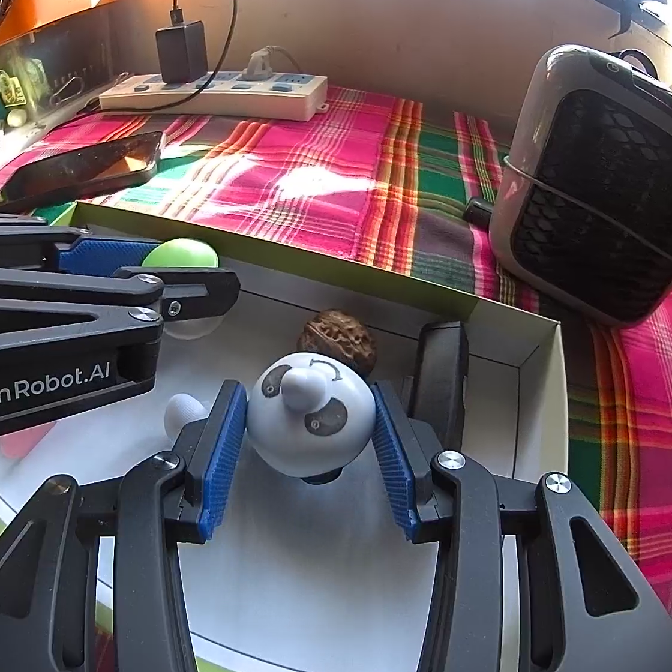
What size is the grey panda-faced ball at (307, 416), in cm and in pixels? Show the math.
Actual size ≈ 3.9 cm
Endpoints: (268, 464), (349, 367)
Apparent size = √((349 - 268)² + (464 - 367)²) = 126 px
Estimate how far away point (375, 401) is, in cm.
10.7
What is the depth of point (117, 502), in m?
0.062
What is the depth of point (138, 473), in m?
0.071
